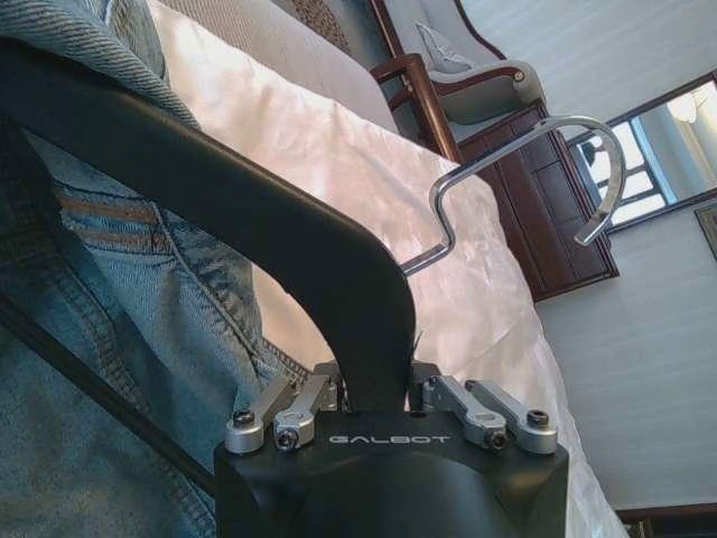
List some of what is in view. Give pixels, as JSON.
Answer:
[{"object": "hanger", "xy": [280, 240]}]

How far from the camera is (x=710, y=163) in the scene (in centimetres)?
262.4

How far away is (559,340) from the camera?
314.0cm

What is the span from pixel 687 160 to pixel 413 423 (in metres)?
3.347

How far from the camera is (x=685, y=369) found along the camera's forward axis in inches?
109.95

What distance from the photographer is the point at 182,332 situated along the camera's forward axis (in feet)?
0.693

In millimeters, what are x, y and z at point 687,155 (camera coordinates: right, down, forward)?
(2063, -715, 2677)

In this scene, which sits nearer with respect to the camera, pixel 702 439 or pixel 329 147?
pixel 329 147

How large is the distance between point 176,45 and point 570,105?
3216mm

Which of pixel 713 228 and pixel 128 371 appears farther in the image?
pixel 713 228

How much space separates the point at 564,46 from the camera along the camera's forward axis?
297.7cm

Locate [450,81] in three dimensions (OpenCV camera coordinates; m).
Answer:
(0.592, -1.148, 2.638)

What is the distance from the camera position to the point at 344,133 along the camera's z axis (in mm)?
625

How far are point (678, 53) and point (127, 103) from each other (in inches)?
138.54

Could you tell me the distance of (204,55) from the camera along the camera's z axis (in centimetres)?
41.1

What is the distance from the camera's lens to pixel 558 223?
2.648m

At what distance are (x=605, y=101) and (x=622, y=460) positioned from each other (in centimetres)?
244.7

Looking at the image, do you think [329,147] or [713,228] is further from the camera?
[713,228]
